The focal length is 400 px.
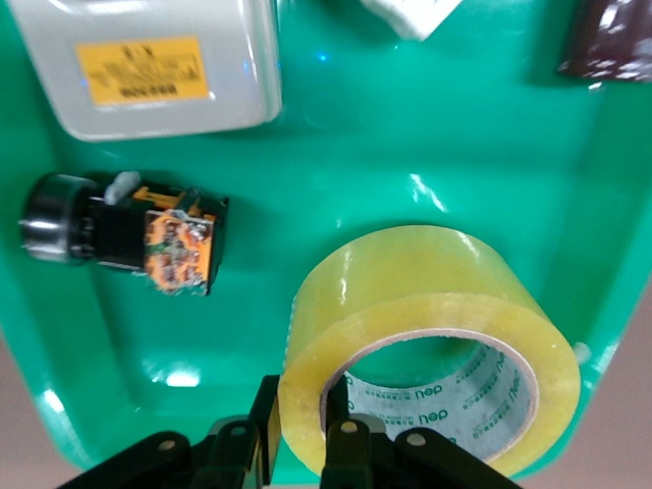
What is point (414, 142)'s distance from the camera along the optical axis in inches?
6.17

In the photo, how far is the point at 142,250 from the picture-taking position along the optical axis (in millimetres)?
145

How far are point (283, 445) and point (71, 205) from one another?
162mm

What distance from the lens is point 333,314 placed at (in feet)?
0.440

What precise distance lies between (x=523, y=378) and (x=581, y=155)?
0.305ft

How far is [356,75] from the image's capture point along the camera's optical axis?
145 millimetres

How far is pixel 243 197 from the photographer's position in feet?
0.547

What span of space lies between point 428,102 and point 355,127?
1.15 inches

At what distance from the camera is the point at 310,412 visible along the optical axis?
0.145 metres

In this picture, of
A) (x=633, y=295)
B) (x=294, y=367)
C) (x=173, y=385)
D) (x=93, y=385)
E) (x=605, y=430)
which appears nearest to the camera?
(x=294, y=367)

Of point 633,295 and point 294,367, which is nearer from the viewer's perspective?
point 294,367

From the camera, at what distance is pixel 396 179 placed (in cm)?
16.4

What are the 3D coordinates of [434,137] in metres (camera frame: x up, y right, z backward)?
(0.044, 0.042, -0.156)

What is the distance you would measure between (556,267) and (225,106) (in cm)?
16.0

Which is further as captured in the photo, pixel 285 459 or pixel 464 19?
pixel 285 459

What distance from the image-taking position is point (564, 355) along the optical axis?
137 millimetres

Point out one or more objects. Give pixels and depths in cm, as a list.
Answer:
- green tray (408, 133): 15.5 cm
- tape (408, 275): 13.5 cm

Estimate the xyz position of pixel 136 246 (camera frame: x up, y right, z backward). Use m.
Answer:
(0.001, -0.071, -0.145)
